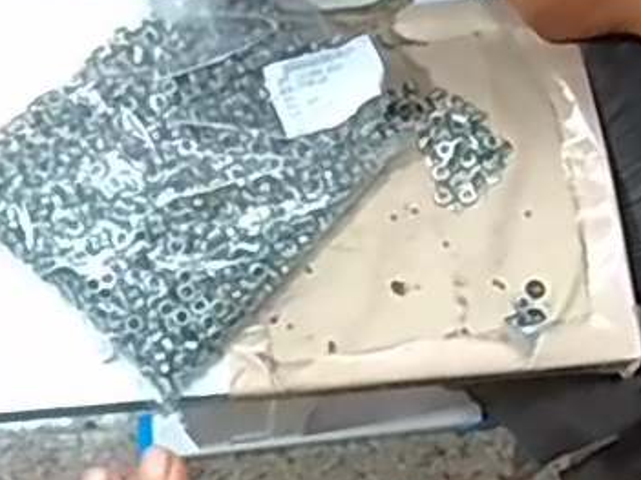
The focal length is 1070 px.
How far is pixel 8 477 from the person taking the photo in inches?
50.16

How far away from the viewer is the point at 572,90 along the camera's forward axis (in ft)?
2.22

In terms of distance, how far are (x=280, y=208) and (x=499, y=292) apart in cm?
13.7

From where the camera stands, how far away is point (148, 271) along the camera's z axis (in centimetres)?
58.9

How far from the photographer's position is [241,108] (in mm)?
641

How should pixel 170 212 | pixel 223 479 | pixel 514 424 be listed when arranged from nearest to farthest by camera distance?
1. pixel 170 212
2. pixel 514 424
3. pixel 223 479

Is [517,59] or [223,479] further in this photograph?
[223,479]

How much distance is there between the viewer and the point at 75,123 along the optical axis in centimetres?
62.2

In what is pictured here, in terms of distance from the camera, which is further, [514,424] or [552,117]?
[514,424]

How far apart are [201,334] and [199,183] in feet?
0.28

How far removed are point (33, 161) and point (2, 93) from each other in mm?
60

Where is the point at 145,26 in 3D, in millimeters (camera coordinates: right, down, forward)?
(-107, -130, 647)

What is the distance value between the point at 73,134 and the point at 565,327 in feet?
1.00

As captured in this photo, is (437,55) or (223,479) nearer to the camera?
(437,55)

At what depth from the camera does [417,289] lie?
0.62 meters

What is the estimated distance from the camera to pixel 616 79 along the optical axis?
670 mm

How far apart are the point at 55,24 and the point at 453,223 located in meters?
0.28

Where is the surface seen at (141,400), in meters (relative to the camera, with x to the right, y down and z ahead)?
(-0.099, 0.088, 0.590)

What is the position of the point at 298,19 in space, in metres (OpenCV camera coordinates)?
(-0.013, -0.134, 0.647)

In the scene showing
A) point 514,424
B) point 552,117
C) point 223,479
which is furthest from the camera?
point 223,479

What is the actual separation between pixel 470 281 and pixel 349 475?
0.72 m

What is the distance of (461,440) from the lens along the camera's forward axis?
1307 millimetres

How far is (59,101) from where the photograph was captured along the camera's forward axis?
0.63 meters
